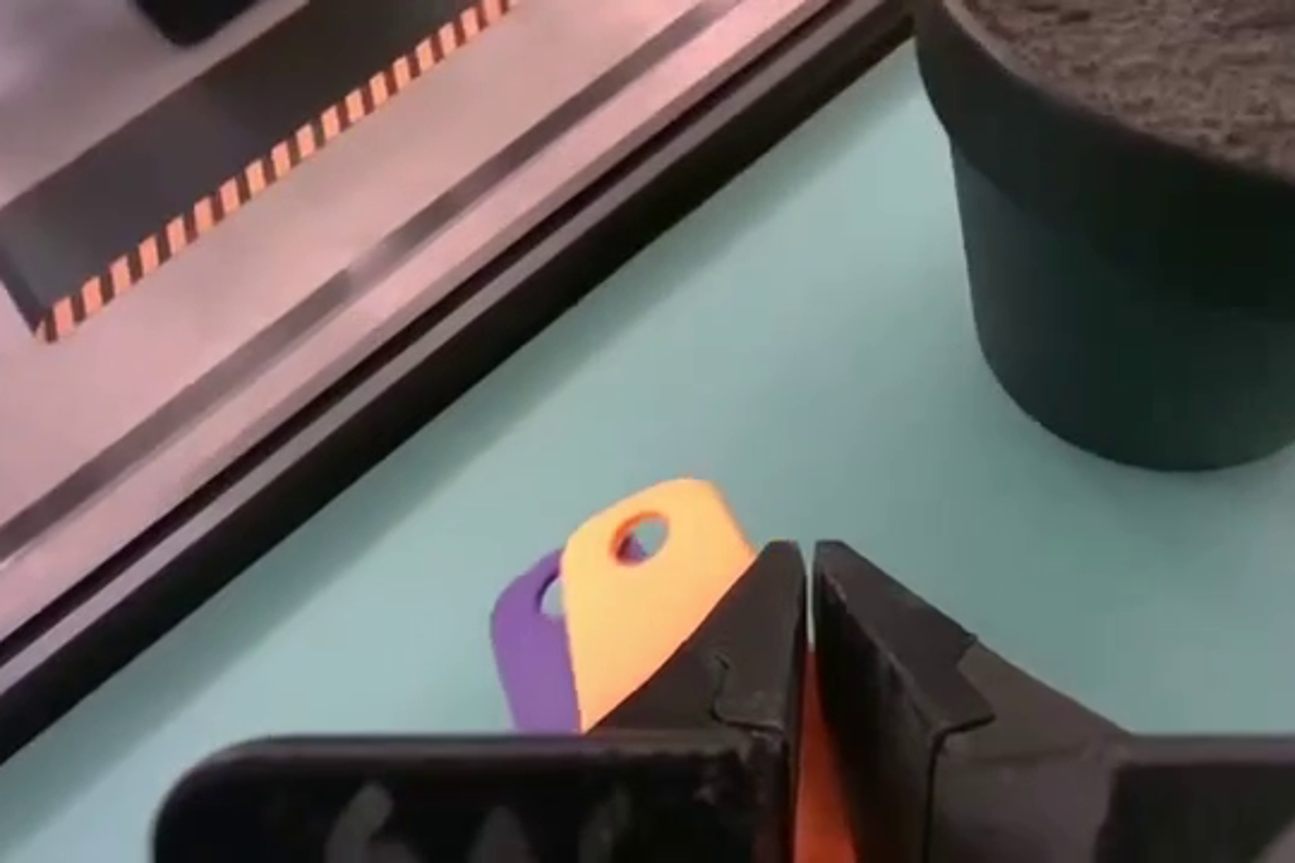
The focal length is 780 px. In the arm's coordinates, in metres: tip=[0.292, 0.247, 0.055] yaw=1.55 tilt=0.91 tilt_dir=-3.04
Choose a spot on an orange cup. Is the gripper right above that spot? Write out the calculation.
Orange cup: pixel (643, 595)
Spot straight below the gripper: (833, 675)
Gap right in the image ~ -0.026 m
Gap up in the image ~ -0.001 m
Image right, in the arm's axes = (cos(yaw), sin(yaw)) = (cos(1.55), sin(1.55)) = (0.021, 1.000)
Image up, in the arm's axes = (-sin(yaw), cos(yaw)) = (-1.000, 0.021)
Move = gap right * image right + gap up * image up = -0.026 * (0.021, 1.000) + (-0.001) * (-1.000, 0.021) = (0.000, -0.026) m
Target = tip + move = (0.292, 0.247) + (0.000, -0.026) = (0.292, 0.221) m
Length of the move = sqrt(0.000**2 + (-0.026)**2) = 0.026 m
Lined up (within 0.02 m)? 0.026 >= 0.02, so no
